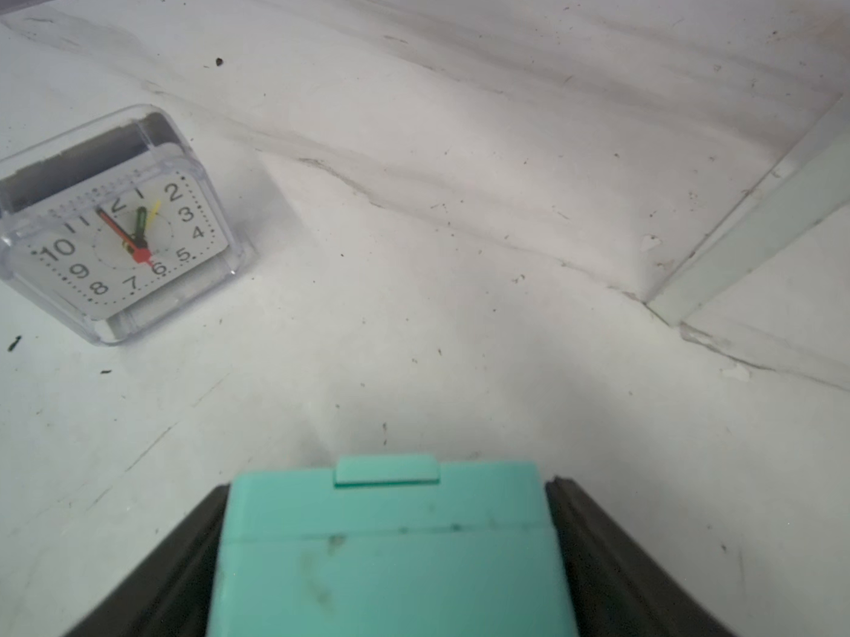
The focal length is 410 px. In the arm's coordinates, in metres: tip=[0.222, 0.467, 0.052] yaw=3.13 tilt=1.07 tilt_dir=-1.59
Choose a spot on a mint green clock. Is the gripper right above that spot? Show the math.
Mint green clock: at (387, 565)
Spot straight below the gripper: (393, 504)
Offset right in the picture ≈ -0.002 m
Offset up in the picture ≈ -0.011 m
Picture right, in the arm's axes = (cos(yaw), sin(yaw)) = (cos(3.13), sin(3.13)) = (-1.000, 0.012)
Picture up, in the arm's axes = (-sin(yaw), cos(yaw)) = (-0.012, -1.000)
Move = offset right * picture right + offset up * picture up = -0.002 * (-1.000, 0.012) + (-0.011) * (-0.012, -1.000) = (0.002, 0.011) m
New position = tip + move = (0.222, 0.467) + (0.002, 0.011) = (0.224, 0.478) m
Length of the move = sqrt(0.002^2 + 0.011^2) = 0.011 m
Lined up (within 0.02 m)? 0.011 < 0.02, so yes
